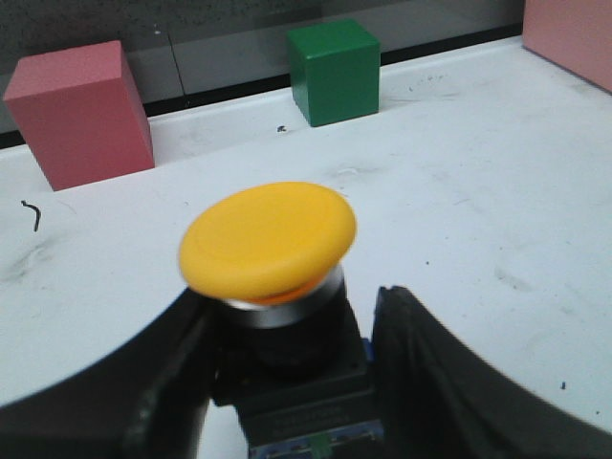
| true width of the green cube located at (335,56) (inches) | 2.4 |
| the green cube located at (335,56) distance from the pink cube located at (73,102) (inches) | 5.8 |
